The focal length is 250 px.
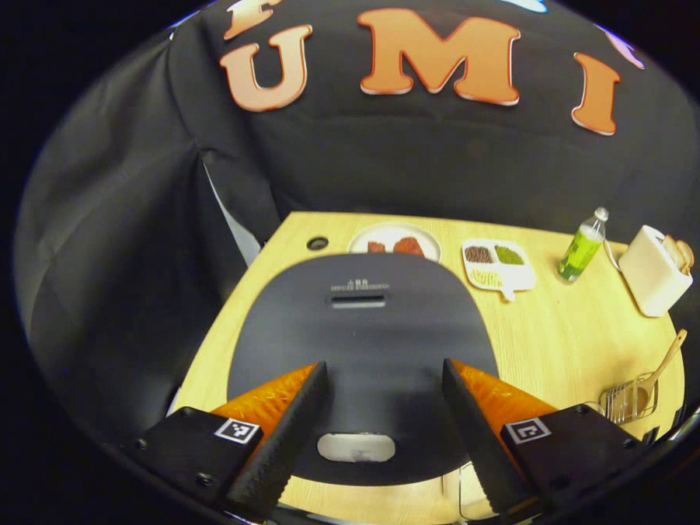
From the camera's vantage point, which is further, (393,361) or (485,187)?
(485,187)

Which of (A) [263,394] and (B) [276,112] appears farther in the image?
(B) [276,112]

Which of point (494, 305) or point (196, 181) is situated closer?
point (494, 305)

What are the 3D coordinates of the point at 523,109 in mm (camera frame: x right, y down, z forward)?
(370, -401, 348)

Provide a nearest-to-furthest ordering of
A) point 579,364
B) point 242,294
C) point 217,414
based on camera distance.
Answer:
1. point 217,414
2. point 579,364
3. point 242,294

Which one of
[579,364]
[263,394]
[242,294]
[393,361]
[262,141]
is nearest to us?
[263,394]

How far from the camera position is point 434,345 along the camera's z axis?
0.167m

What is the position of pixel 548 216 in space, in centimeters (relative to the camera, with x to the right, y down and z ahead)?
(55.6, -15.6, 52.9)

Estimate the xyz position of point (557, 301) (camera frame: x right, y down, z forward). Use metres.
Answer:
(0.428, 0.093, 0.377)

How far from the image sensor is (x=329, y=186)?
2.367ft

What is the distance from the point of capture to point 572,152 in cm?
35.9

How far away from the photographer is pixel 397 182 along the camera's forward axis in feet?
2.070

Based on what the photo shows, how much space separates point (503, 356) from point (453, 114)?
569 millimetres

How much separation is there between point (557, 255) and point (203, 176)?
3.852ft

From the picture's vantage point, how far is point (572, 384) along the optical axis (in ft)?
0.776

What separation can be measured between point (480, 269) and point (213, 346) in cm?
58.2

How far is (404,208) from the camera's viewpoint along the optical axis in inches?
27.23

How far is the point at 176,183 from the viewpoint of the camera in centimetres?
63.8

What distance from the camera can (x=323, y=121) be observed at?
1.806ft

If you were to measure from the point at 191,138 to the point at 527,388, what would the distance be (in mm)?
1149

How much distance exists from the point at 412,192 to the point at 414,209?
0.212ft

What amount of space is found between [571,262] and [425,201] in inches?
16.81

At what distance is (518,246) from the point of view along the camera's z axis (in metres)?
0.507
